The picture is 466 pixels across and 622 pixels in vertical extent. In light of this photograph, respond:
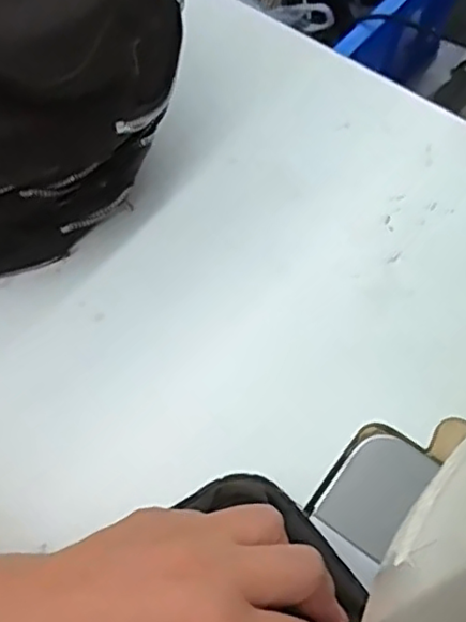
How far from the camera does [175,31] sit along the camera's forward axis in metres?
0.39

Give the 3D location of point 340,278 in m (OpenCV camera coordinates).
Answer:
(0.064, -0.019, 0.416)

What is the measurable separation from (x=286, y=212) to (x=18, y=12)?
0.19 metres

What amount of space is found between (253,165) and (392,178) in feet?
0.30

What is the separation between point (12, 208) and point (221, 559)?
23.0 cm

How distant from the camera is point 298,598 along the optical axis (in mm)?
269

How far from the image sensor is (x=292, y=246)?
0.42 metres

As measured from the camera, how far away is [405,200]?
1.451ft

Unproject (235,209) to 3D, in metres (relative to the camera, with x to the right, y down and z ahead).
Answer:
(0.001, -0.061, 0.423)

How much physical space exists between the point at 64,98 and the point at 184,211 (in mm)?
109

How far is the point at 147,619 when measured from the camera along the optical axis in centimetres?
24.3

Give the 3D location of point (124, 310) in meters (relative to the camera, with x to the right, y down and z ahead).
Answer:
(-0.062, 0.000, 0.390)

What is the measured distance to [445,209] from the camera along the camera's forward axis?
44.2 cm

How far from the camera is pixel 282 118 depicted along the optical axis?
1.512ft

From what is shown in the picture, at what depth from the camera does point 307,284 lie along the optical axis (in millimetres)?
413

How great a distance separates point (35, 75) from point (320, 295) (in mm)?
197

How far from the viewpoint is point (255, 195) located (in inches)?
16.91
